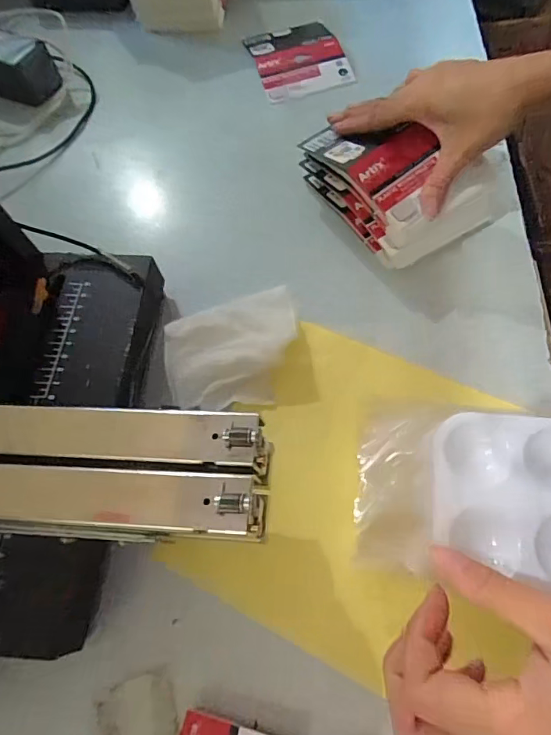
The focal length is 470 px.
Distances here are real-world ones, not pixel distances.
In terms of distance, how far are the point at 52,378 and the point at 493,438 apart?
0.917 feet

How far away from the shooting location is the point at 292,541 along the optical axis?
311mm

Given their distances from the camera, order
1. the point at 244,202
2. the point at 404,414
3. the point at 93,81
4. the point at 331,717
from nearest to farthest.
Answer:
the point at 331,717 < the point at 404,414 < the point at 244,202 < the point at 93,81

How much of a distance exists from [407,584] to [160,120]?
486 mm

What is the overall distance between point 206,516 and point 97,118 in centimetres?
48.0

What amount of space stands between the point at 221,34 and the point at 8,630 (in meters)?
0.627

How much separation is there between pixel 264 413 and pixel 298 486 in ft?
0.187

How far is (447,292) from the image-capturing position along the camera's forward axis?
37.3cm

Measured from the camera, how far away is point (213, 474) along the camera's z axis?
221 millimetres

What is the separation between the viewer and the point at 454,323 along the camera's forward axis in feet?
1.193

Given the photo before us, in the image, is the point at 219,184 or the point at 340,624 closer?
the point at 340,624

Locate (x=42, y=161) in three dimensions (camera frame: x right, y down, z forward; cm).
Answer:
(-23.9, -21.3, 46.6)

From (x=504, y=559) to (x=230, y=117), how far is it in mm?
471

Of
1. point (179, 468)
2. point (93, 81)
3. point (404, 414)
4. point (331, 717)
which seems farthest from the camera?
point (93, 81)

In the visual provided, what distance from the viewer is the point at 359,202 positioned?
364 mm

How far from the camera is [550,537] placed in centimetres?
23.0

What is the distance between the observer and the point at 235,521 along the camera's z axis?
0.211m

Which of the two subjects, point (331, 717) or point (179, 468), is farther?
point (331, 717)

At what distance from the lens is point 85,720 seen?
287mm

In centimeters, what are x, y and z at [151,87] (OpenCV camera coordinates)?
(-14.4, -32.8, 51.8)

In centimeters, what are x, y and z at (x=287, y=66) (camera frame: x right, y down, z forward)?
(1.3, -33.6, 48.8)

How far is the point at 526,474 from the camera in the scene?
23.9 centimetres

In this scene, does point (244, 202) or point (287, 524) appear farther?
point (244, 202)
